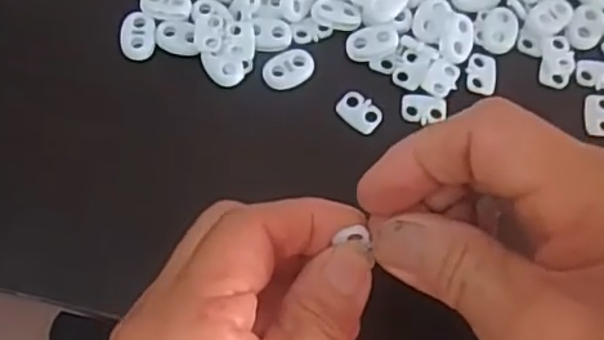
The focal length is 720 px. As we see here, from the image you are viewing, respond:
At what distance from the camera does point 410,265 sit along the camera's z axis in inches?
8.52

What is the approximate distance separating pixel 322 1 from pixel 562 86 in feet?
0.360

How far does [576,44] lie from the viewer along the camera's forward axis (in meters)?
0.322

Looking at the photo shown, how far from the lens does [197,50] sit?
0.306 metres

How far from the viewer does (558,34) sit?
322 millimetres

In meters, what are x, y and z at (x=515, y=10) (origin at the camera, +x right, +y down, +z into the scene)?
(0.094, -0.071, 0.324)

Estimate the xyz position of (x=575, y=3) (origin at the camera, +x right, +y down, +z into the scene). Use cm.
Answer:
(12.3, -7.6, 33.1)

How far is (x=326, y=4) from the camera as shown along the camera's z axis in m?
0.316

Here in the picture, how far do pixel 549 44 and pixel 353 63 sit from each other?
0.282 feet

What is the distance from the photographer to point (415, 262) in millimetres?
215

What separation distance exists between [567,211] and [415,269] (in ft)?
0.169

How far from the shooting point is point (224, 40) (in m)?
0.305

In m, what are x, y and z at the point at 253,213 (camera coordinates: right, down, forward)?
(-0.014, 0.012, 0.204)

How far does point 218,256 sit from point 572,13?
0.214 meters

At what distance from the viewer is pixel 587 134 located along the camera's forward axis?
1.021 ft

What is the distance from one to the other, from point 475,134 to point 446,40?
0.420 ft

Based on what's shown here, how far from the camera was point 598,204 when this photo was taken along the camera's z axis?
0.579ft
